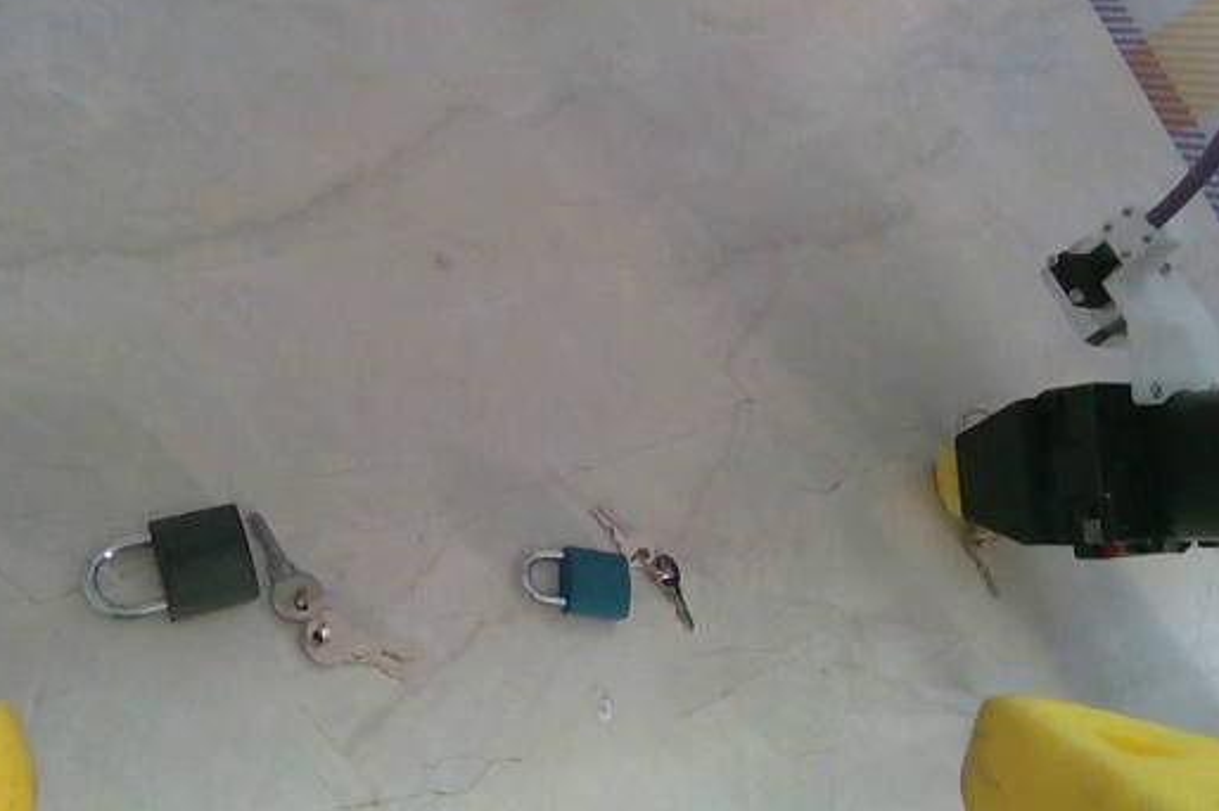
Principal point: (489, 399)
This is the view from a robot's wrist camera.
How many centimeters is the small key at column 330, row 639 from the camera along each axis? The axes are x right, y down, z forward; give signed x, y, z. (-5.2, 7.8, 30.4)
